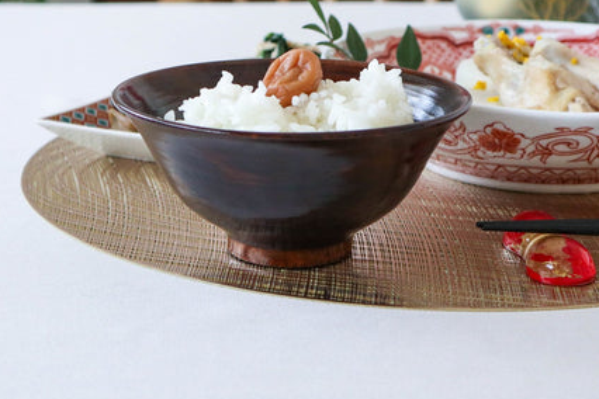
(1) check: width of the red glass chopstick rest at <550, 254> < 4 centimeters?
Solution: yep
(2) how long the bowl foot ring at <288, 254> in real life
Use centimetres. Just the number.
Solution: 4.3
(3) Give me the depth of the patterned ceramic plate at <97, 131>. Use centimetres. Just the number.
Solution: 68.8
(4) How far is the patterned ceramic plate at <97, 131> to the red glass chopstick rest at <550, 254>? Use centimetres. Just the number.
Solution: 20.3
(5) Depth of the bowl foot ring at <288, 254> from the viewer? Use centimetres. Just the number.
Solution: 59.6
